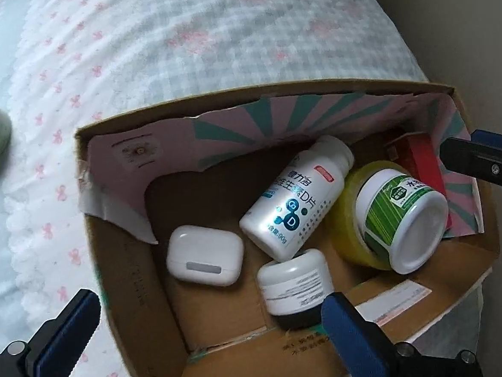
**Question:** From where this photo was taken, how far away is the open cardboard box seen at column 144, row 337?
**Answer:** 14.0 cm

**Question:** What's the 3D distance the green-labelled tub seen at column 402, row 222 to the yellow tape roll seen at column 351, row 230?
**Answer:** 5.0 cm

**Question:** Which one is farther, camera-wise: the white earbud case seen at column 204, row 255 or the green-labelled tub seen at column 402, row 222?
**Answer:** The white earbud case

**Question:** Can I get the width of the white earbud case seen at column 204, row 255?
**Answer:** 5.8 cm

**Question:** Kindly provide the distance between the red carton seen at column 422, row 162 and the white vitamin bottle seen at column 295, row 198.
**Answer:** 15.1 cm

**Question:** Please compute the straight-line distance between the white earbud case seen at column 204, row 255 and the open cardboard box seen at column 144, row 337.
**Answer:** 7.9 cm

